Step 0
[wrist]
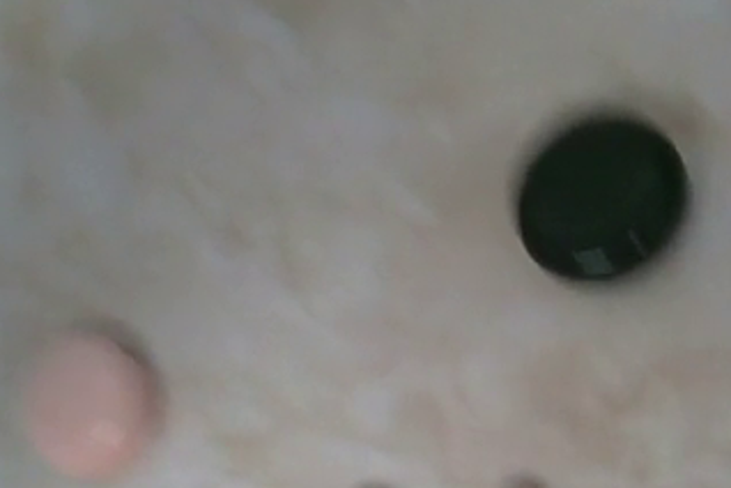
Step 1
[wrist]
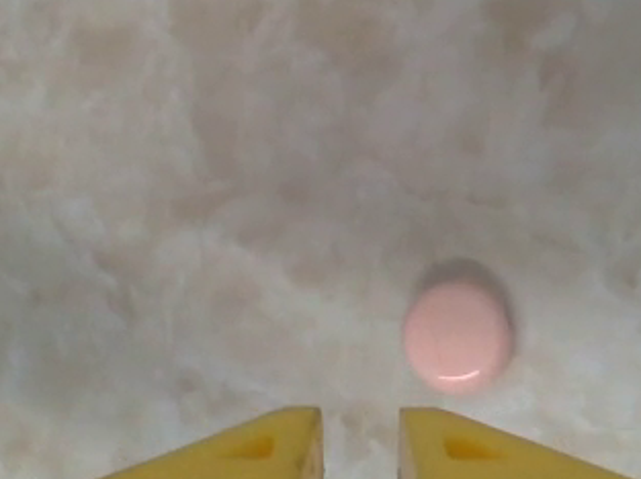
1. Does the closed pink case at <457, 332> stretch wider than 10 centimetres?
No
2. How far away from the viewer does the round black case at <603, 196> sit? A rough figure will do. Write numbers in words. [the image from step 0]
Twenty-five centimetres
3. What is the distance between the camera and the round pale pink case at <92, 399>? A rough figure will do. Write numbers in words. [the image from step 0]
Thirty centimetres
